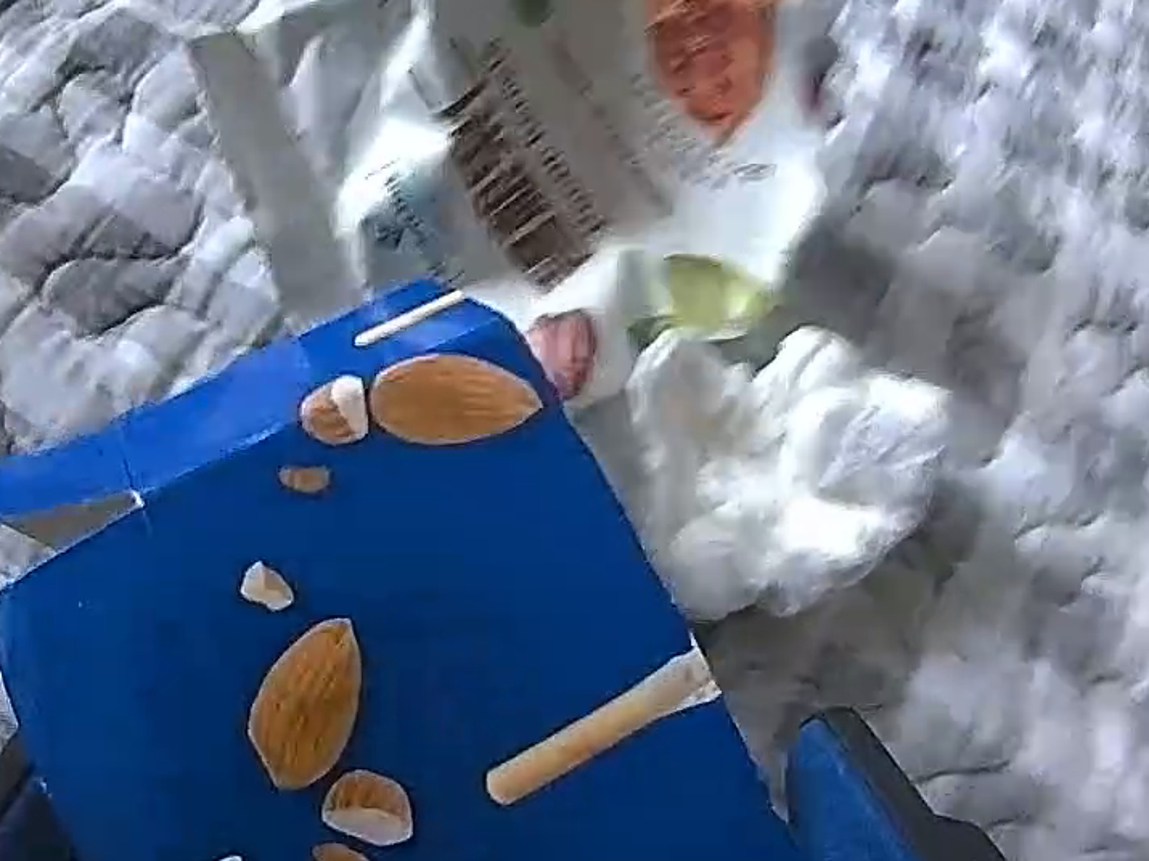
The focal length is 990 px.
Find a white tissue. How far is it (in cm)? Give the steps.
Location: (781, 477)
Edge pixels: (784, 342), (794, 613)
Size in the image = sqrt((794 - 784)^2 + (613 - 342)^2) = 271 px
True size ≈ 3.5 cm
Depth = focal length * true size / size in the image = 990 * 3.5 / 271 = 12.8 cm
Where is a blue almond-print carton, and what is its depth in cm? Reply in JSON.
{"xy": [372, 514], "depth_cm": 10.3}
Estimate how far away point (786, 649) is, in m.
0.128
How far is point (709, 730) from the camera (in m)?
0.099
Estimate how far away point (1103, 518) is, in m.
0.141
